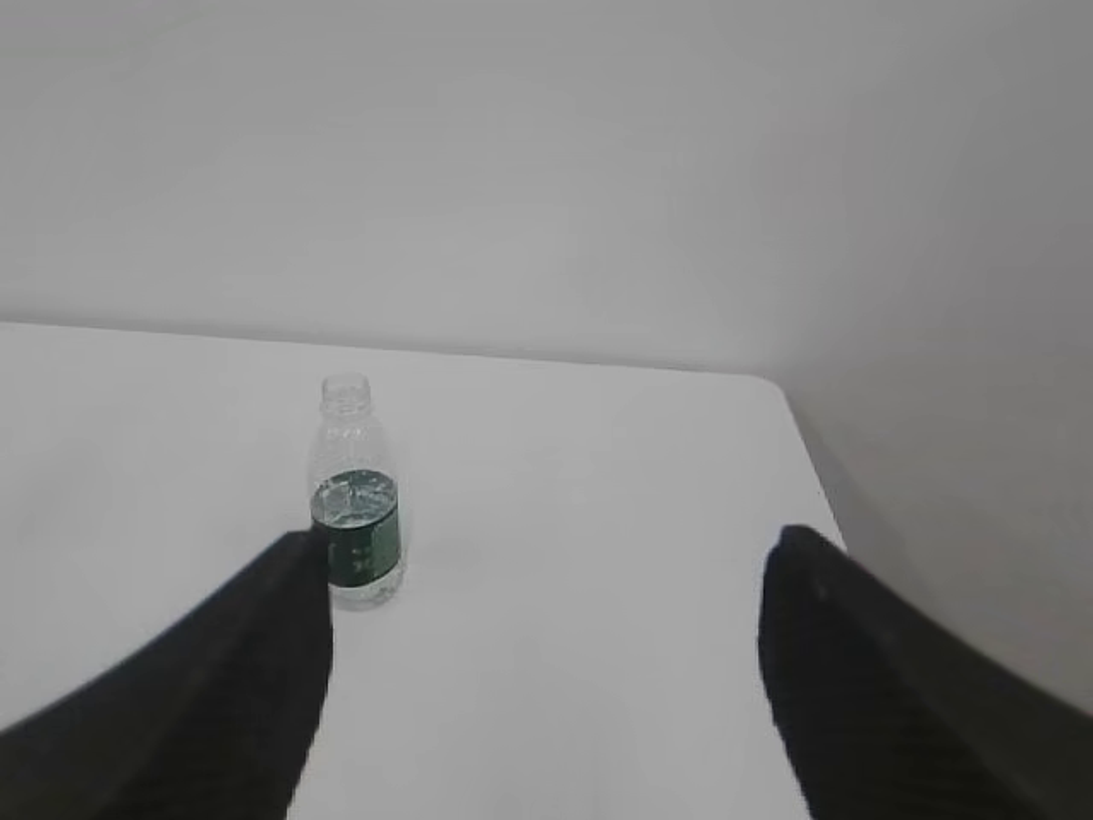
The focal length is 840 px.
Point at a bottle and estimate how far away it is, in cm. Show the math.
Position in the image: (350, 470)
Opposite edges: (341, 375), (365, 608)
Apparent size = sqrt((365 - 341)^2 + (608 - 375)^2) = 234 px
Physical size: about 16.3 cm
Depth = focal length * physical size / apparent size = 840 * 16.3 / 234 = 58.5 cm
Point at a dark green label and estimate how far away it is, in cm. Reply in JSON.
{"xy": [354, 504], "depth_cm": 53.9}
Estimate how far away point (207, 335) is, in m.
0.903
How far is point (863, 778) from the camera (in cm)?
9.0
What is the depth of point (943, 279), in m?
0.824
